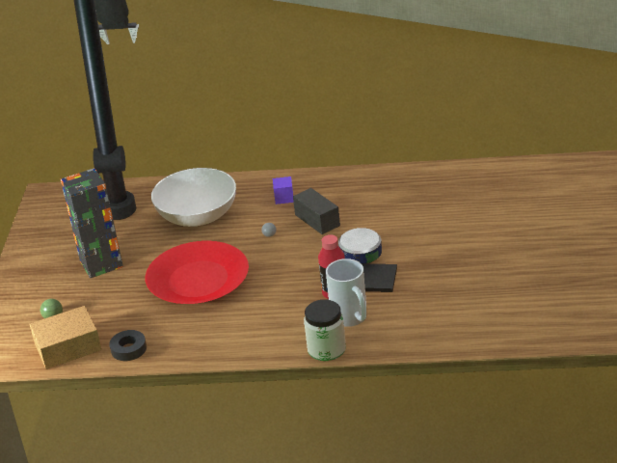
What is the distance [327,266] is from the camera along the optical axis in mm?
2518

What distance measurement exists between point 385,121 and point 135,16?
1447 millimetres

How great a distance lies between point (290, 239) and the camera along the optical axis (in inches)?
107.72

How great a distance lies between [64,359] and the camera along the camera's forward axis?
2476 millimetres

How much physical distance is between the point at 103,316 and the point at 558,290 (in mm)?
869

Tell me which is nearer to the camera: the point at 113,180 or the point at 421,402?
the point at 113,180

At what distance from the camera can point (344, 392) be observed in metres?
3.672

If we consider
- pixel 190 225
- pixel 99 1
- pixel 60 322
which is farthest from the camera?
pixel 99 1

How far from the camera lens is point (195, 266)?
8.804 ft

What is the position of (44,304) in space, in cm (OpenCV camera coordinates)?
(-50.4, 13.9, 256.7)

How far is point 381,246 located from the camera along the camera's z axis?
2655 mm

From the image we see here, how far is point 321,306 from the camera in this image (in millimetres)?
2397

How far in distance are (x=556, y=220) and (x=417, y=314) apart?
1.317 ft

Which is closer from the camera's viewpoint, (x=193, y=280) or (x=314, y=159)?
(x=193, y=280)

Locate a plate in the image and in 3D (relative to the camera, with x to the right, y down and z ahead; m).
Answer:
[197,272], at (-0.221, 0.081, 2.667)

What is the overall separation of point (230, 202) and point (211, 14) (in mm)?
3022

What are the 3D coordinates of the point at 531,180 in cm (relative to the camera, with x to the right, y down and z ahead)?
(47.1, -10.7, 283.0)

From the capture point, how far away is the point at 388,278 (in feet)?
8.484

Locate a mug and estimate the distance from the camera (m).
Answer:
[347,289], 2.442 m
